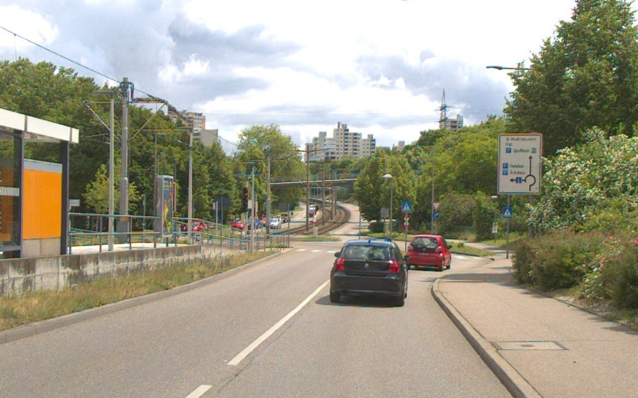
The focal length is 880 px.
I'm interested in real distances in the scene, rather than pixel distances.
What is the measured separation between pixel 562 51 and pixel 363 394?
83.9 feet

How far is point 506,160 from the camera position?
29.5m

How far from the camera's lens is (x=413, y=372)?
10.5m

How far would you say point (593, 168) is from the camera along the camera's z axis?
26817mm

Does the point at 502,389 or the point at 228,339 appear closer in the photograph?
the point at 502,389

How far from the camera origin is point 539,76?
31.6 meters

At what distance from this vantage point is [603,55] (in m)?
30.9

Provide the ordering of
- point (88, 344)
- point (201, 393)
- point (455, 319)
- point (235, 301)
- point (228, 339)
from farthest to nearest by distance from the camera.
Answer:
point (235, 301) → point (455, 319) → point (228, 339) → point (88, 344) → point (201, 393)

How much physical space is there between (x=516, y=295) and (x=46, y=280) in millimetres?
10912

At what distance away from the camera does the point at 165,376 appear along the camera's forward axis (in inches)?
369

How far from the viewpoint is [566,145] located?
1235 inches

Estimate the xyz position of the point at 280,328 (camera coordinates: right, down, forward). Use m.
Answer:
(-0.64, 2.05, 14.59)

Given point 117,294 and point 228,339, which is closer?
point 228,339

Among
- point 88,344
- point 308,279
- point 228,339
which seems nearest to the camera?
point 88,344

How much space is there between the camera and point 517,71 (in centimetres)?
3266

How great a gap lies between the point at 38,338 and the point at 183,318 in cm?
373

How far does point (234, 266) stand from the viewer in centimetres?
3106

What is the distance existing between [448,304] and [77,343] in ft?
32.5

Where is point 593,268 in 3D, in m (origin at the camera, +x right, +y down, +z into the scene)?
(6.03, 1.46, 19.41)

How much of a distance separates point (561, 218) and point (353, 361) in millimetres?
17135

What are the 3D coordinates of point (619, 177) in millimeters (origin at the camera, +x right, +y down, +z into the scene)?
(8889, -605, 26317)

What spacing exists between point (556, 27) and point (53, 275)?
70.2 feet

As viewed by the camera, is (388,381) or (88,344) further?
(88,344)
